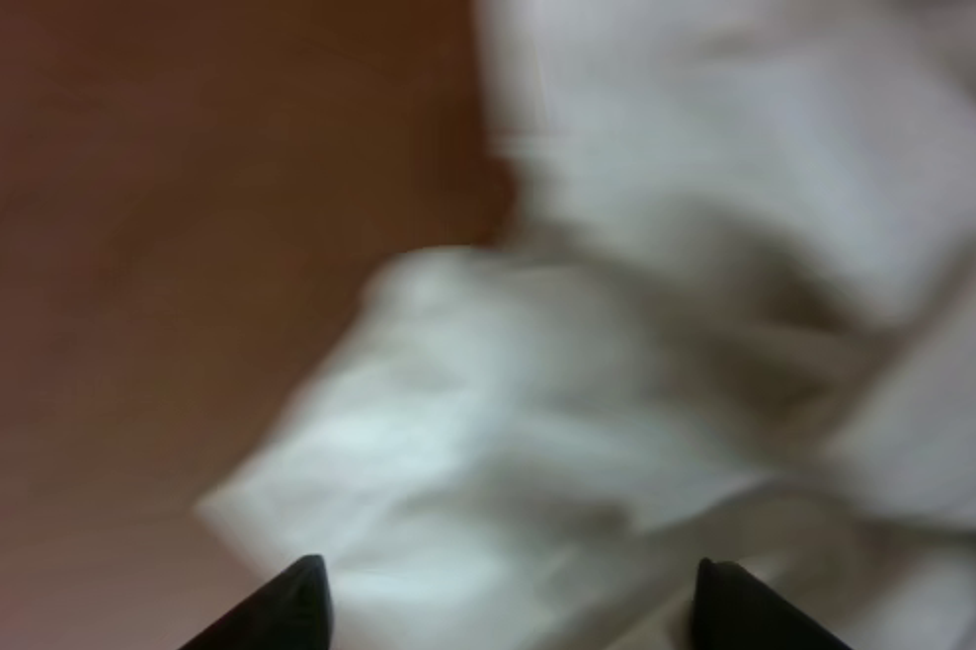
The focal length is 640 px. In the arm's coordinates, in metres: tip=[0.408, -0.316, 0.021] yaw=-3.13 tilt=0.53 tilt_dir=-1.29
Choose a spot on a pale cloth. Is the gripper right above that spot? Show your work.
Pale cloth: at (791, 364)
Going straight down, the gripper lands at: (549, 550)
Offset right in the picture ≈ 0.043 m
Offset up in the picture ≈ 0.034 m
Picture right, in the arm's axes = (cos(yaw), sin(yaw)) = (cos(-3.13), sin(-3.13)) = (-1.000, -0.012)
Picture up, in the arm's axes = (-sin(yaw), cos(yaw)) = (0.012, -1.000)
Move = offset right * picture right + offset up * picture up = 0.043 * (-1.000, -0.012) + 0.034 * (0.012, -1.000) = (-0.043, -0.035) m
Goal = tip + move = (0.408, -0.316) + (-0.043, -0.035) = (0.365, -0.351) m
Length of the move = sqrt((-0.043)^2 + (-0.035)^2) = 0.055 m
Lined up (within 0.02 m)? 0.055 >= 0.02, so no
